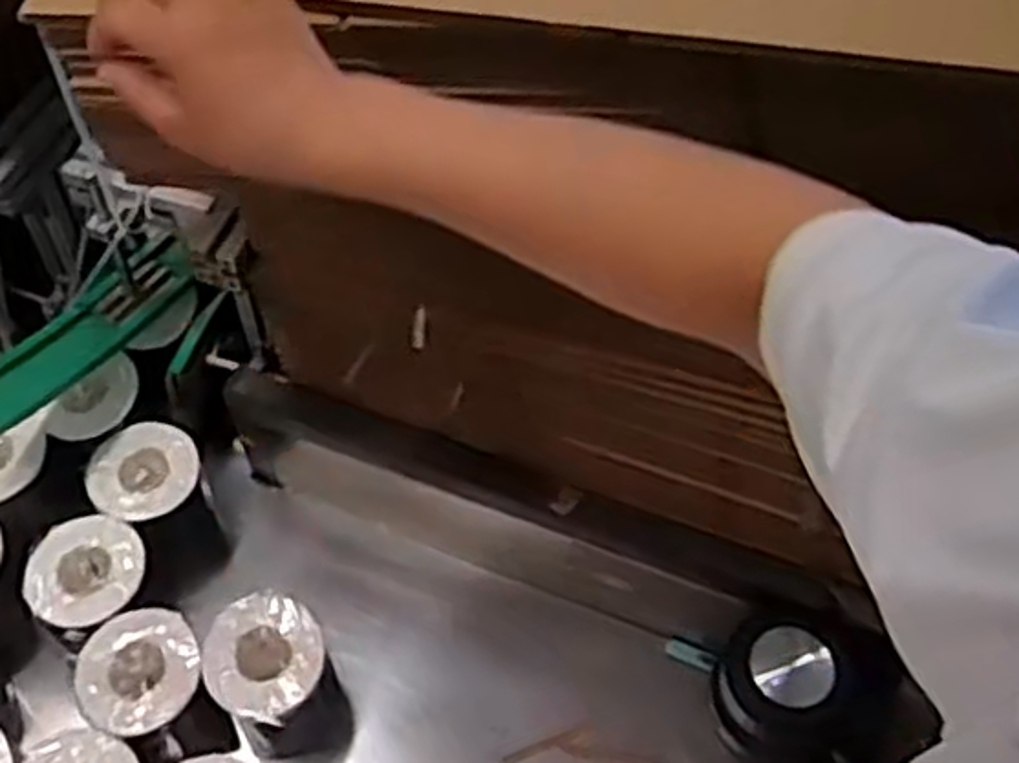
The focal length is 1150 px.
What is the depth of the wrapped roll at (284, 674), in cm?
94.4
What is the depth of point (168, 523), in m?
1.007
